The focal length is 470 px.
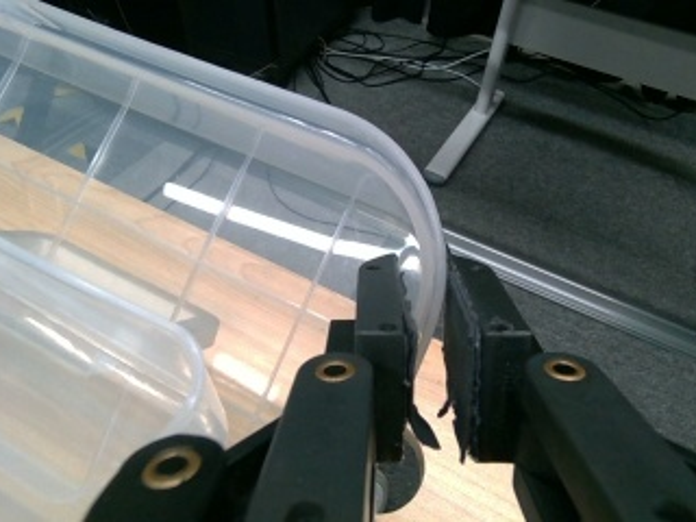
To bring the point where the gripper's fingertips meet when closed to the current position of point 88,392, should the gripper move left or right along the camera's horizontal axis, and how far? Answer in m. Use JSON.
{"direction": "left", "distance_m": 0.153}

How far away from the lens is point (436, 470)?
0.824ft

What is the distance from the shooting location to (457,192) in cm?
130.8

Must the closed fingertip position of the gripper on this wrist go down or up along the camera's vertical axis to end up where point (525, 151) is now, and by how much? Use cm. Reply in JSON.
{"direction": "up", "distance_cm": 34.5}

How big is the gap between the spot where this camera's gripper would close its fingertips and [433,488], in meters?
0.179

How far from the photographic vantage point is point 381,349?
0.081 m

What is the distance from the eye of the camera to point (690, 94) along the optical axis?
118.9 centimetres

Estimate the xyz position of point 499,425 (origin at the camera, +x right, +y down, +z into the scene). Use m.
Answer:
(0.026, 0.028, 0.080)

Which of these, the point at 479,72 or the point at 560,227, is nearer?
the point at 560,227

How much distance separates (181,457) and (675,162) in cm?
173.5

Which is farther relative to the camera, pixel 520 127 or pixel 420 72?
pixel 420 72

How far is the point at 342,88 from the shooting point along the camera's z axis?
1.576 meters

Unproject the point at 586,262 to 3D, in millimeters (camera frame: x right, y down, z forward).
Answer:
(614, 3, 1171)

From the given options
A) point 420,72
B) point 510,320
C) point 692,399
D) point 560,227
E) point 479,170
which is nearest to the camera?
point 510,320

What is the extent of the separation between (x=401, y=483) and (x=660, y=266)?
120.9 cm

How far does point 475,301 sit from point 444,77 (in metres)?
1.703

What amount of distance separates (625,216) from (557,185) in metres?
0.202

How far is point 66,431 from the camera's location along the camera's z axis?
249 mm

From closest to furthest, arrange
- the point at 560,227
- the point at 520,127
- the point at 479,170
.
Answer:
the point at 560,227 < the point at 479,170 < the point at 520,127

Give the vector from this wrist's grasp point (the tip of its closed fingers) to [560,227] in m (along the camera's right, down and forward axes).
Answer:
(0.558, -0.098, 1.127)

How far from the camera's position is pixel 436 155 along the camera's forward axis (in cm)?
134.0

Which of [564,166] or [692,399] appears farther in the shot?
[564,166]

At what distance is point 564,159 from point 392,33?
83.7cm

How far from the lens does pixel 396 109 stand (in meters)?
1.516

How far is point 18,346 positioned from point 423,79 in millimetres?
1566

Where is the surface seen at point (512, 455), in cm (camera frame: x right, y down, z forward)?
(2.9, 3.4, 8.1)

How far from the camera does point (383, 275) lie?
0.116m
